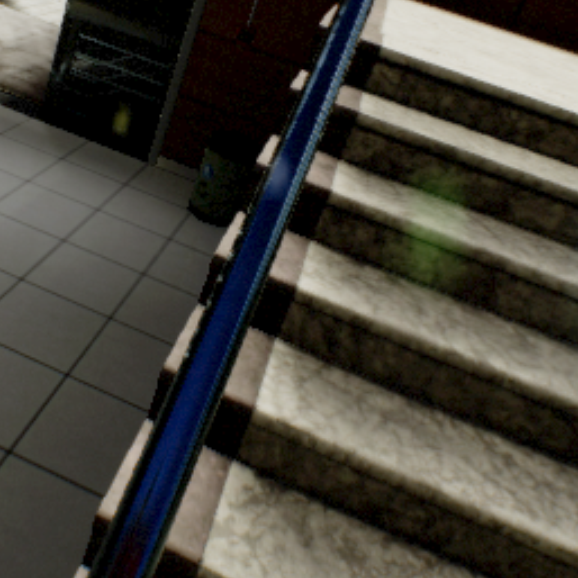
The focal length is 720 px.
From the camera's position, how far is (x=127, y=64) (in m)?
5.25

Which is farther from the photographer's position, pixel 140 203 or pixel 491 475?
pixel 140 203

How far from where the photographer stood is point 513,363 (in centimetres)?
199

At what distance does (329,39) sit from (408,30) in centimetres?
194

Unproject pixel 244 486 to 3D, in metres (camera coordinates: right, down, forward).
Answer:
(-0.12, 0.44, 1.78)

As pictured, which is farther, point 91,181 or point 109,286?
point 91,181

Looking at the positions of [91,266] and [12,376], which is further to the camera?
[91,266]

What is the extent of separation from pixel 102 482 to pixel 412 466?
142 centimetres

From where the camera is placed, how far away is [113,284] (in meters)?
3.84

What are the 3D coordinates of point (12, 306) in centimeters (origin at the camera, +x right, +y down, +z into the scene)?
(-133, 8, 337)

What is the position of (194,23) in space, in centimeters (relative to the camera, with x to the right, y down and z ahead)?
(-66, -187, 477)

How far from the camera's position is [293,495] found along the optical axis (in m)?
1.82

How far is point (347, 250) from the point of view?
2185mm

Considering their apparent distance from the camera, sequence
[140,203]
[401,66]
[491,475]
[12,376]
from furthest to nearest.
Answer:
[140,203], [12,376], [401,66], [491,475]

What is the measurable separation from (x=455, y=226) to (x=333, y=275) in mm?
413

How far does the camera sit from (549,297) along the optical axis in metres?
2.16

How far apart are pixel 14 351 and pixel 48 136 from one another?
250cm

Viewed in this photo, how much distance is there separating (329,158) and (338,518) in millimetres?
1062

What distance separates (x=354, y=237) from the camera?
7.09 ft

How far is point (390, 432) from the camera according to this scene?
1.86 metres

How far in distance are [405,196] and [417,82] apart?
1.63ft

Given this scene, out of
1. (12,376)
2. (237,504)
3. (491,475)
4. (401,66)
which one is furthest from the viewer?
(12,376)

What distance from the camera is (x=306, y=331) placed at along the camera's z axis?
1991 millimetres
